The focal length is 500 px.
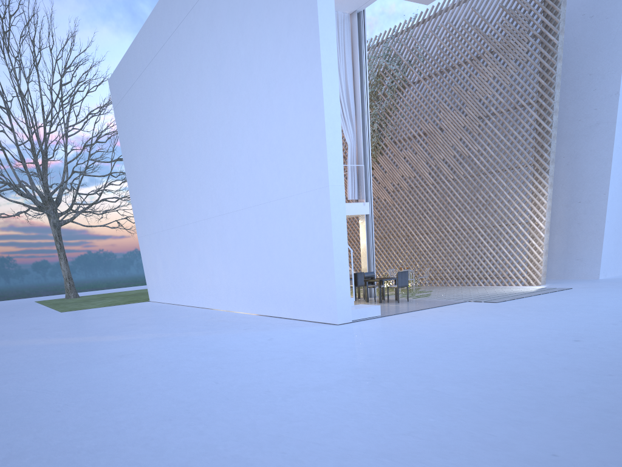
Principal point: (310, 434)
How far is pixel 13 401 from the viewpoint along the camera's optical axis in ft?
11.2

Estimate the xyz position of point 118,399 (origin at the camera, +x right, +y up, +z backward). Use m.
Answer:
(-1.24, 0.22, -3.23)

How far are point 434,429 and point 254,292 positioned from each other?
535 cm

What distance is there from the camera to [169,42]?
288 inches

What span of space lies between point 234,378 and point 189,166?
587 centimetres

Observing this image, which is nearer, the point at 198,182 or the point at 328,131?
the point at 328,131

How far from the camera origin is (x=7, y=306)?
48.3ft

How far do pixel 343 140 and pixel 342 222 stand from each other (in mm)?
5756

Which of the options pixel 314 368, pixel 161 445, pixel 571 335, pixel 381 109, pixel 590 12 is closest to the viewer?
pixel 161 445

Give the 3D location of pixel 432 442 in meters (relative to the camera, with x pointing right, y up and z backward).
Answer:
(0.51, -0.03, -2.10)

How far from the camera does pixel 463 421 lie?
231 cm

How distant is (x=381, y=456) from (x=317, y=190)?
13.6ft

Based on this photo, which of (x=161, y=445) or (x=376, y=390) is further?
(x=376, y=390)

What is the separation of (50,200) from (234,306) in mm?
11195

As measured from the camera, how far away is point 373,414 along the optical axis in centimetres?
251

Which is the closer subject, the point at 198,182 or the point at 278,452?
the point at 278,452

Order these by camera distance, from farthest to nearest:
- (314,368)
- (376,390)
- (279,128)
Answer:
(279,128) > (314,368) > (376,390)

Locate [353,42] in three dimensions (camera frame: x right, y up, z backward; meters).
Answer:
(0.59, 5.36, -6.85)

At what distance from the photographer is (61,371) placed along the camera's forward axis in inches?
170

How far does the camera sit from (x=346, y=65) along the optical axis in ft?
22.6

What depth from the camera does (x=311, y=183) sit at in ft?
17.3

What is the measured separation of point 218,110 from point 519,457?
670 centimetres

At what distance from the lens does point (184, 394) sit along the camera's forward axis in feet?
10.5
